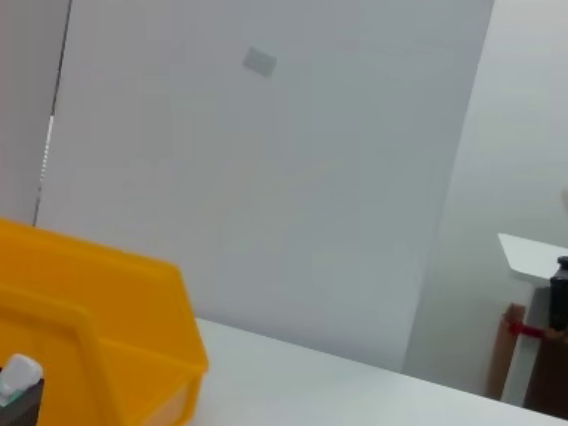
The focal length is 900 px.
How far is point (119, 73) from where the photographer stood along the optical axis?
896 millimetres

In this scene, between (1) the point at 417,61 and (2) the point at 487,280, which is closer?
(1) the point at 417,61

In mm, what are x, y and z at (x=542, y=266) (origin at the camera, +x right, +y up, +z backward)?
(608, -128, -2156)

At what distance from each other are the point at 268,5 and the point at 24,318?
19.07 inches

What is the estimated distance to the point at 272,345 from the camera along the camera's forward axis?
861 mm

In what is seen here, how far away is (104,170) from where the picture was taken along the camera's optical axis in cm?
91.4

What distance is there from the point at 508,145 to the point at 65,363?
7.990 feet

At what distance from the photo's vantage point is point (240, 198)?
35.12 inches

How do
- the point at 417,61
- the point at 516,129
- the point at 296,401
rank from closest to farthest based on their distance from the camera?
the point at 296,401
the point at 417,61
the point at 516,129

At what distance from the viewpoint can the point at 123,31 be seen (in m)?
0.888

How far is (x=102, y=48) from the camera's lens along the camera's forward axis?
2.937 ft

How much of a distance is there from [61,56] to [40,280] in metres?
0.374

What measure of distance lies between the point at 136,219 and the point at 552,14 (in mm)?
2085

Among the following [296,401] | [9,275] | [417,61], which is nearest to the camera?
[9,275]

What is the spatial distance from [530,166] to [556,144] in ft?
0.324

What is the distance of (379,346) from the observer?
0.892 meters

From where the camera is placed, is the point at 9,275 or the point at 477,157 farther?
the point at 477,157

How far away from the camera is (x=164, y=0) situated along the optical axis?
87.6 centimetres

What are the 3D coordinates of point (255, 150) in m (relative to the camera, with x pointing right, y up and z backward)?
(-0.028, 0.062, -0.882)

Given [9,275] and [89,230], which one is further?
[89,230]

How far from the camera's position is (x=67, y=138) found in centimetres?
91.5

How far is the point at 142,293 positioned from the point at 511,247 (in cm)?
190.5

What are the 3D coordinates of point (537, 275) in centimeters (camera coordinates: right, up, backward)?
(56.2, -14.0, -202.6)
